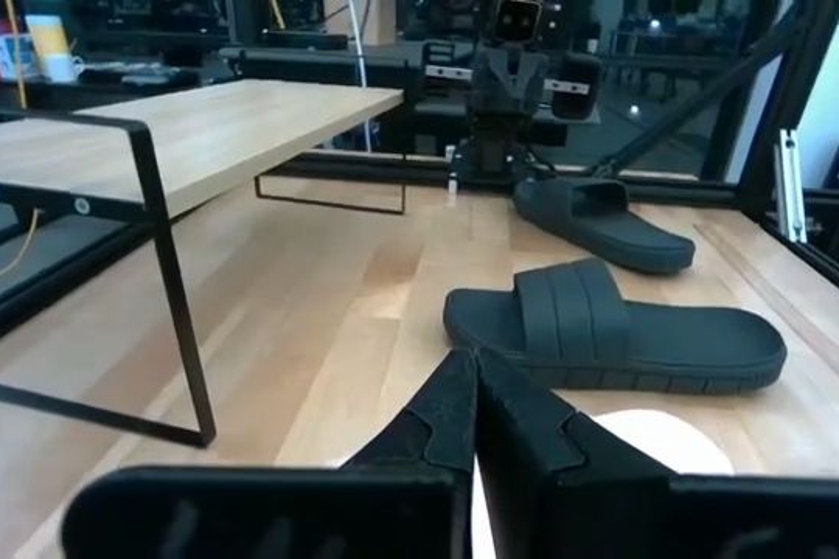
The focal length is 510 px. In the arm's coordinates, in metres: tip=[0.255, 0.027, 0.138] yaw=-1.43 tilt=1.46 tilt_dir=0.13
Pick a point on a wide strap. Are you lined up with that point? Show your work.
Wide strap: at (575, 311)
Where the gripper would land if lowered straight down: below the image
Offset right in the image ≈ 0.098 m
Offset up in the image ≈ 0.204 m
Image right, in the arm's axes = (cos(yaw), sin(yaw)) = (cos(-1.43), sin(-1.43)) = (0.140, -0.990)
Image up, in the arm's axes = (-sin(yaw), cos(yaw)) = (0.990, 0.140)
Move = offset right · image right + offset up · image up = 0.098 · (0.140, -0.990) + 0.204 · (0.990, 0.140) = (0.216, -0.068) m
Target = tip + move = (0.255, 0.027) + (0.216, -0.068) = (0.471, -0.041) m
Distance to move = √(0.216² + (-0.068)²) = 0.226 m
Lined up (within 0.02 m)? 0.226 ≥ 0.02, so no
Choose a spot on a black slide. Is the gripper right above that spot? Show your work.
Black slide: at (589, 340)
Where the gripper would land if lowered straight down: below the image
Offset right in the image ≈ 0.106 m
Offset up in the image ≈ 0.190 m
Image right, in the arm's axes = (cos(yaw), sin(yaw)) = (cos(-1.43), sin(-1.43)) = (0.140, -0.990)
Image up, in the arm's axes = (-sin(yaw), cos(yaw)) = (0.990, 0.140)
Move = offset right · image right + offset up · image up = 0.106 · (0.140, -0.990) + 0.190 · (0.990, 0.140) = (0.203, -0.078) m
Target = tip + move = (0.255, 0.027) + (0.203, -0.078) = (0.458, -0.051) m
Distance to move = √(0.203² + (-0.078)²) = 0.217 m
Lined up (within 0.02 m)? 0.217 ≥ 0.02, so no
